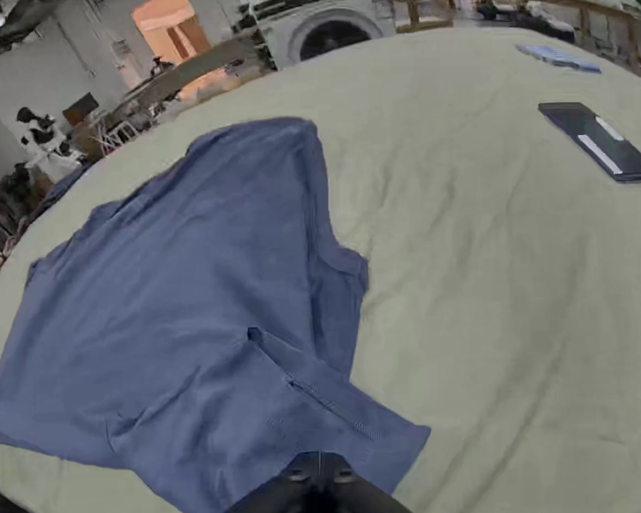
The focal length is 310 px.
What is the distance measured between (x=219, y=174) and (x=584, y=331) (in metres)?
0.406

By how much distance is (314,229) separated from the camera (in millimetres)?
266

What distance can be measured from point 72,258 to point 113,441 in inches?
15.29

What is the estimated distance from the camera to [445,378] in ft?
0.498

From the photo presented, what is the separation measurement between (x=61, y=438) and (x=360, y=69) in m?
0.777

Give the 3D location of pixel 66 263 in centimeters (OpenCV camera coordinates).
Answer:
(-44.2, -1.2, 42.6)

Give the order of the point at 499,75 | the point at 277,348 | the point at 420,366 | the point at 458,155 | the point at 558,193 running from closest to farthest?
the point at 420,366 < the point at 277,348 < the point at 558,193 < the point at 458,155 < the point at 499,75

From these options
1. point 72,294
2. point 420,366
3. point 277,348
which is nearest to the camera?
point 420,366

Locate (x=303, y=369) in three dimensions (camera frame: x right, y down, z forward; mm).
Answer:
(-10, 67, 174)

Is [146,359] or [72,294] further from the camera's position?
[72,294]

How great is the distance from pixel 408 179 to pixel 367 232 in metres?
0.077

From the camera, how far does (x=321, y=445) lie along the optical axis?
0.441 feet

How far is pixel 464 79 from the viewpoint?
430 mm

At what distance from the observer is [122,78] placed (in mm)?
4499

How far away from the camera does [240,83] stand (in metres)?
1.804

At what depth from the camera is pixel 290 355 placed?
0.182 meters

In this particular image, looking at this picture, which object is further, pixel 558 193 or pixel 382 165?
pixel 382 165

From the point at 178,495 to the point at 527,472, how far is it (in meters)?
0.205

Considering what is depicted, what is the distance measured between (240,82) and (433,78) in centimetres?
174.6

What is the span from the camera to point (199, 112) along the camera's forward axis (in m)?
0.845

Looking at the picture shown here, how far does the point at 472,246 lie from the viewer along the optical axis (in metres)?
0.207

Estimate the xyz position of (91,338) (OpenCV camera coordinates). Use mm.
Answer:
(-253, 77, 272)

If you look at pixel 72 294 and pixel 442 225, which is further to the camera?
pixel 72 294
